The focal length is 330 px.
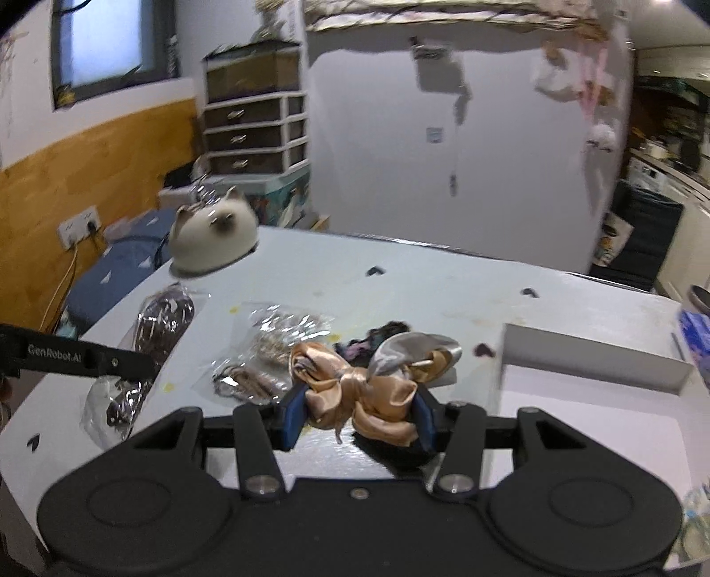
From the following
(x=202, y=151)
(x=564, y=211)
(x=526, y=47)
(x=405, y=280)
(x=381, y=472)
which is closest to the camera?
(x=381, y=472)

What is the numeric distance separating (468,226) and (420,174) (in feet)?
0.851

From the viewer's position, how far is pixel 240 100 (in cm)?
88.6

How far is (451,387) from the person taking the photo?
1.158ft

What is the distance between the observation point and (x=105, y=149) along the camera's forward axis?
793mm

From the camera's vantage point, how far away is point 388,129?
104.7 cm

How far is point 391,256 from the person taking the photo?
582mm

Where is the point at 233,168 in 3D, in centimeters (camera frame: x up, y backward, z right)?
(50.1, -104.4, -46.1)

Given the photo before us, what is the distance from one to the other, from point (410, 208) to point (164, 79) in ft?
4.064

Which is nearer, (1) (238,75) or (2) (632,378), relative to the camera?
(2) (632,378)

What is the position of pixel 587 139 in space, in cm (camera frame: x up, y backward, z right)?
(56.5, -80.6, 75.4)

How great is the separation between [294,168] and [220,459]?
3.414 feet

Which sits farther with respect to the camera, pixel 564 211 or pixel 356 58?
pixel 564 211

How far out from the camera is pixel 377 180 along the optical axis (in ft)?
3.855

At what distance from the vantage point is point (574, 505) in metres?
0.043

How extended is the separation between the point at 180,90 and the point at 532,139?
1413 millimetres

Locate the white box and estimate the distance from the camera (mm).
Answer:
[595, 364], 338 mm

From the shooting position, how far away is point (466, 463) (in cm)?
6.2
